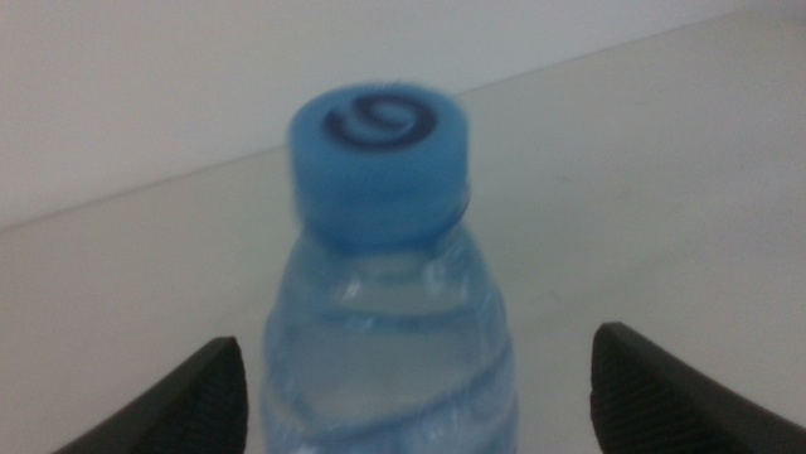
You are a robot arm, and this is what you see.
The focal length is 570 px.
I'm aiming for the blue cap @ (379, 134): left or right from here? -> left
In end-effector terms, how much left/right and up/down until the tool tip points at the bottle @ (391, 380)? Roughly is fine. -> left: 9 mm; down: 86 mm
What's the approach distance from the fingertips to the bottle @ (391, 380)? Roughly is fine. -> 117 mm
